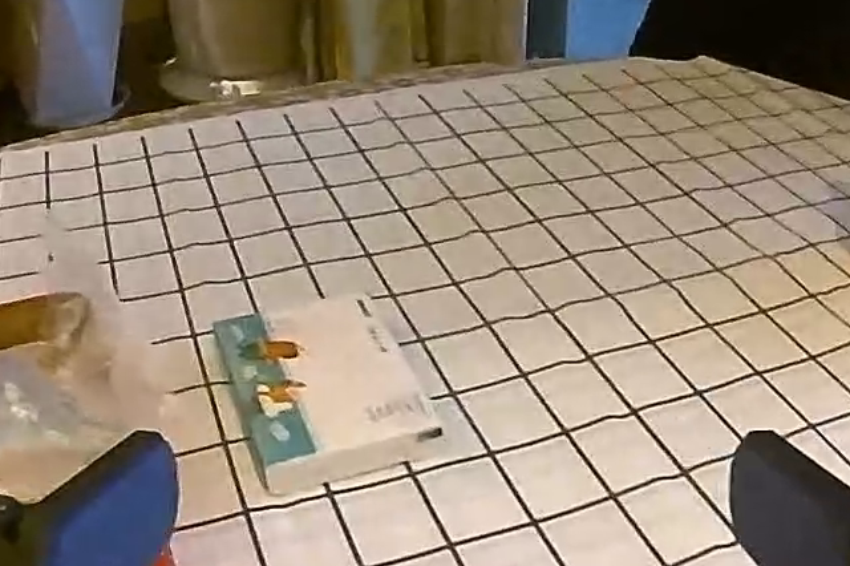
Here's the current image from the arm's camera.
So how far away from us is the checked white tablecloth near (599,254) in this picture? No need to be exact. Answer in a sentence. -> The estimated depth of the checked white tablecloth from the camera is 61 centimetres.
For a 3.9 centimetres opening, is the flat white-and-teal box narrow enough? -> no
